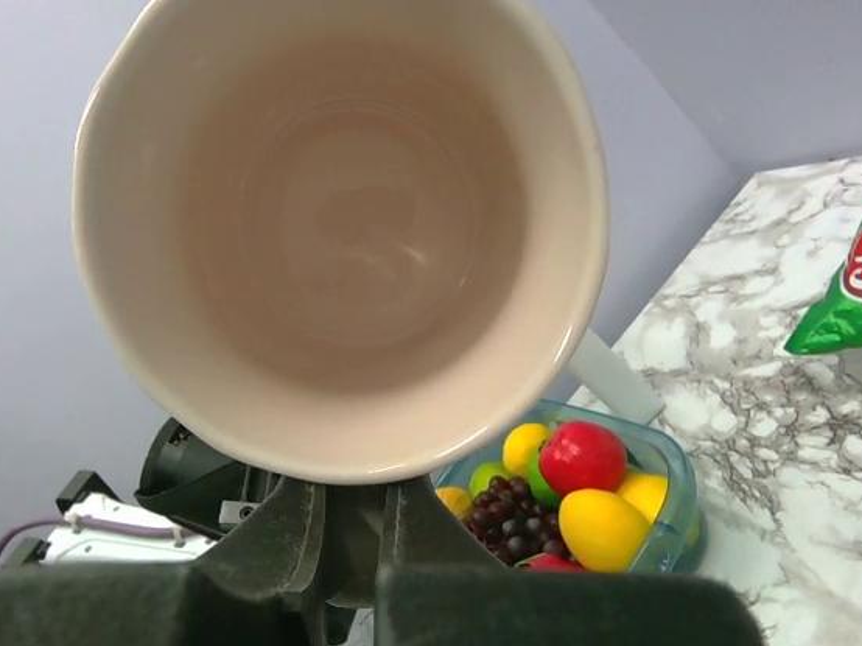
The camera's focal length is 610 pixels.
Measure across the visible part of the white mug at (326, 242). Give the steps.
Real size ≈ 8.8 cm
Edge pixels: (75, 242), (606, 242)
Size in the image = 606 - 75 = 531 px
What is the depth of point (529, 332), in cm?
11.7
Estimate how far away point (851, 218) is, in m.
0.628
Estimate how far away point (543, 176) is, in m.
0.114
